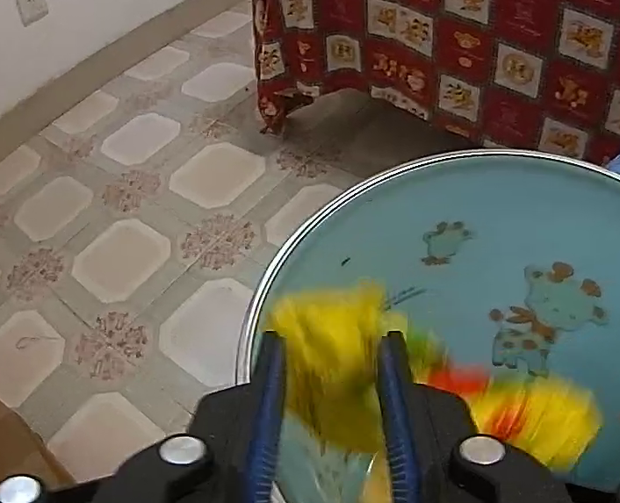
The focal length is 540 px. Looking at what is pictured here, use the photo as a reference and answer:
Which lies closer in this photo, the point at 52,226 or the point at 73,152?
the point at 52,226

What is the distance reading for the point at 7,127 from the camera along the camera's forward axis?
54.54 inches

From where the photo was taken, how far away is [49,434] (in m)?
0.83

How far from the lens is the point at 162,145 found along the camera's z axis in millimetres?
1326

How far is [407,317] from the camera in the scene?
32.8 centimetres

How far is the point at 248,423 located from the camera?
0.09 meters

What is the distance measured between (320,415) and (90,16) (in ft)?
5.49

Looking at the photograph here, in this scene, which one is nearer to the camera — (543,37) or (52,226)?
(543,37)

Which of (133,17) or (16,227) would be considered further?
(133,17)

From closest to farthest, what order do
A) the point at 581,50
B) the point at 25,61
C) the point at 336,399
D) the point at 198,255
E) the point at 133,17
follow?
the point at 336,399 < the point at 581,50 < the point at 198,255 < the point at 25,61 < the point at 133,17

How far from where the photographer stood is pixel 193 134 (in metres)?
1.33

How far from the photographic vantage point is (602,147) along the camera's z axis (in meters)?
0.75

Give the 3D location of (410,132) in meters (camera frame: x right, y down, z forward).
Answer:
(0.230, -0.272, 1.204)

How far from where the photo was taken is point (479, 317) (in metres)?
0.34

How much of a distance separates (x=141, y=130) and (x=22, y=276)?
0.52 meters

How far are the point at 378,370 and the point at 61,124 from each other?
1612 millimetres

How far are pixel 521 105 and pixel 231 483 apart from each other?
859mm

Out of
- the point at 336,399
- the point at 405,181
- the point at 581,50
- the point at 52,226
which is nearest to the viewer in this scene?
the point at 336,399

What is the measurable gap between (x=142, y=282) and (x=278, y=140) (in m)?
0.47

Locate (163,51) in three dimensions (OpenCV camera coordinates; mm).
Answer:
(-494, -662, 1680)

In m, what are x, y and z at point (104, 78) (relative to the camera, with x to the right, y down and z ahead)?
(-0.664, -0.544, 1.585)

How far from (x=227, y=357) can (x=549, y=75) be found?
2.275 ft

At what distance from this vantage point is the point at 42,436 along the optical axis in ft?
2.73
